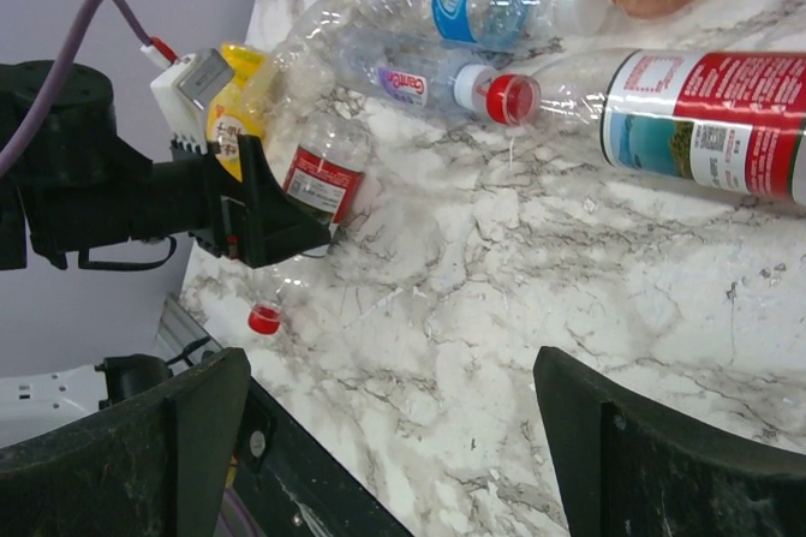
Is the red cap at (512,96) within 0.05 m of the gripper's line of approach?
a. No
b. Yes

a

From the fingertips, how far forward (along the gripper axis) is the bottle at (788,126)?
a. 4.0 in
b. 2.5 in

a

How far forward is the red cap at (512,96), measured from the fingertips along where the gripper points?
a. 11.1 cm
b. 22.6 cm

b

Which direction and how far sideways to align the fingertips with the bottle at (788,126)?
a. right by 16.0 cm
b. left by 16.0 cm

a

